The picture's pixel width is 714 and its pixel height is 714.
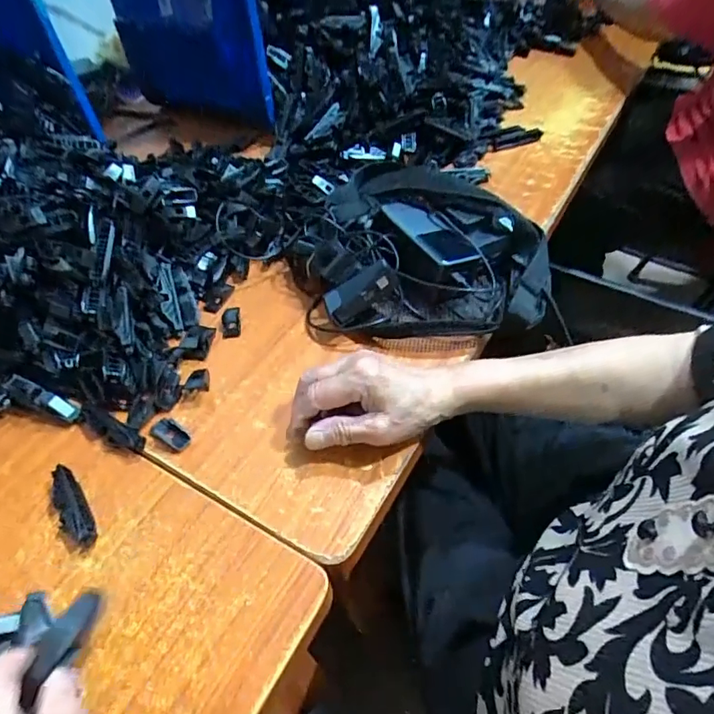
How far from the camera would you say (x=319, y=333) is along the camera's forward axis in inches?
19.79

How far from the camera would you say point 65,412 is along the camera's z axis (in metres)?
0.456

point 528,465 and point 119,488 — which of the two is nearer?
point 119,488

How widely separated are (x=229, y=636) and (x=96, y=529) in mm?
140

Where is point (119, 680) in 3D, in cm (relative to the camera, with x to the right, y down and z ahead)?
(-15.4, 20.9, 32.3)

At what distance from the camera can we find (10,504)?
41.3 centimetres

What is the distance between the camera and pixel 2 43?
0.600 meters

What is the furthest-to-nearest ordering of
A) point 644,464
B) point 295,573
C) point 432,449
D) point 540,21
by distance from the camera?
point 540,21 > point 432,449 > point 295,573 > point 644,464

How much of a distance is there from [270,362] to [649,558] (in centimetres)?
35.0

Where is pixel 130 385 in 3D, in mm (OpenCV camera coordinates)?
(-212, 27, 467)

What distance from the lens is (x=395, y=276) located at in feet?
1.624

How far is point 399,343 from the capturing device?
492mm

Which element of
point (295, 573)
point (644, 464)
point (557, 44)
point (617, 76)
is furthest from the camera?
point (557, 44)

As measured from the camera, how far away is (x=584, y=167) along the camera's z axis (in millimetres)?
737

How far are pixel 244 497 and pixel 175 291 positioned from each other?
0.246m

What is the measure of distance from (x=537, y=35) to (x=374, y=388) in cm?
112.4

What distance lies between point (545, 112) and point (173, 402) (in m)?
0.789

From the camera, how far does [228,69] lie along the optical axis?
741mm

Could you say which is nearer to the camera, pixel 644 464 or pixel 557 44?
pixel 644 464

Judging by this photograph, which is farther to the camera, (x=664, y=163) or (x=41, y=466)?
(x=664, y=163)

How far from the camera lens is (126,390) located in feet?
1.525

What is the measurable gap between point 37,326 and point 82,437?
11.8 centimetres

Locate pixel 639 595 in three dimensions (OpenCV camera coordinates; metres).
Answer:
(0.134, 0.113, 0.236)
